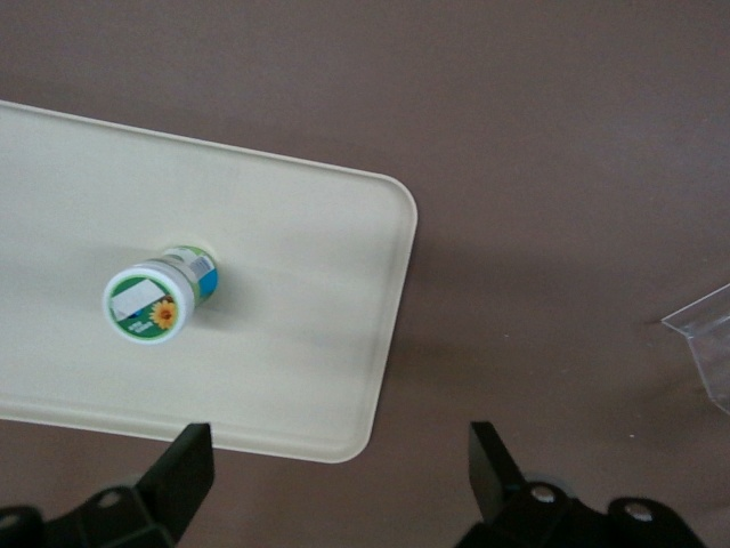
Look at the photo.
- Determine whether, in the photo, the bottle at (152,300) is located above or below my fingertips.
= above
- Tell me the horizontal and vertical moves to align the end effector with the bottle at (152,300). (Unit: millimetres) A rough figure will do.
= left 134 and up 19
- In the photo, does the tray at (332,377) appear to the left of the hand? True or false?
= true
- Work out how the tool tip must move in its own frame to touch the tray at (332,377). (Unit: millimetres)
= left 26, down 71 and forward 237
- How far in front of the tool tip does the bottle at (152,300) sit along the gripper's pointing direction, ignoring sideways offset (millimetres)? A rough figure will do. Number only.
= 135
